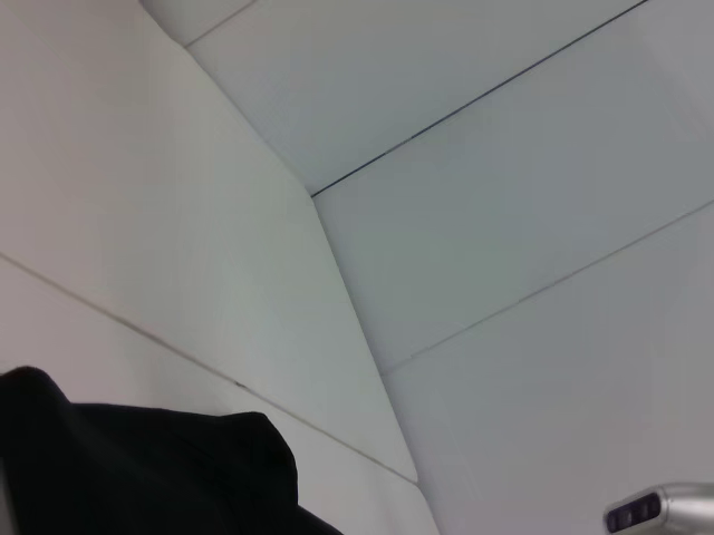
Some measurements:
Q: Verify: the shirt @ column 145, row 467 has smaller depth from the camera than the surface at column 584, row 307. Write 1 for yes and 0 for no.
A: 1
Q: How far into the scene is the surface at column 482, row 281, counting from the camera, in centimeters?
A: about 104.6 cm
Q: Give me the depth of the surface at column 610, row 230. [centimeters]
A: about 98.8 cm
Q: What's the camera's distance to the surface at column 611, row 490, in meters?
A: about 0.869 m
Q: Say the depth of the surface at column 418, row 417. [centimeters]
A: about 101.0 cm
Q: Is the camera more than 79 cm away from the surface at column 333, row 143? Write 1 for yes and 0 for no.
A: 1
